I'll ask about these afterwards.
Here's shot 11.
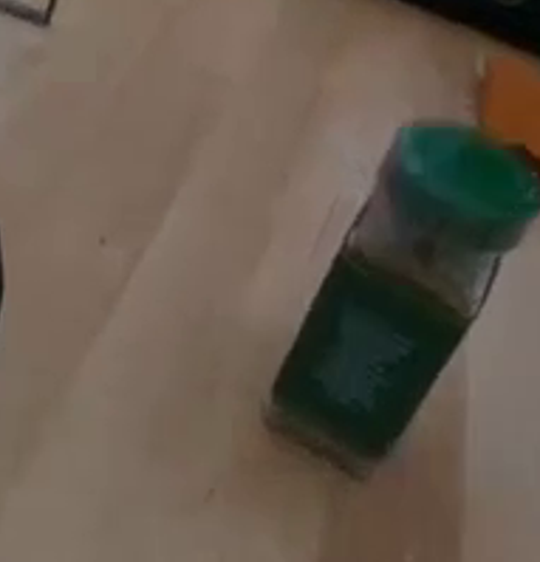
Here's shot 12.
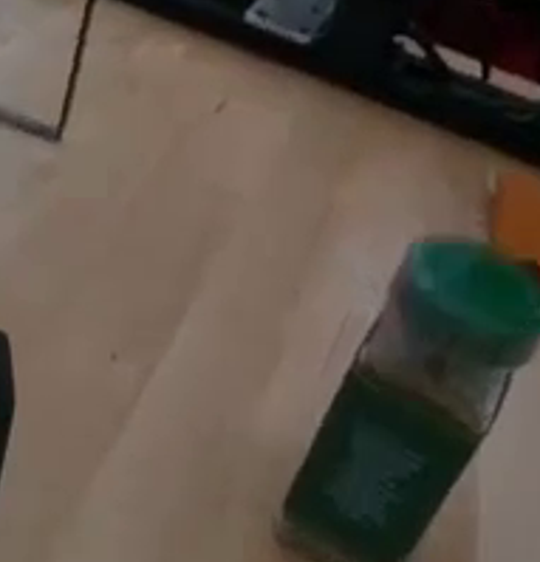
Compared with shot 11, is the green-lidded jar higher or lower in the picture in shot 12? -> lower
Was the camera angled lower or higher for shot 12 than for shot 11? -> higher
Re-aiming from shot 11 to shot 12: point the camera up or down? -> up
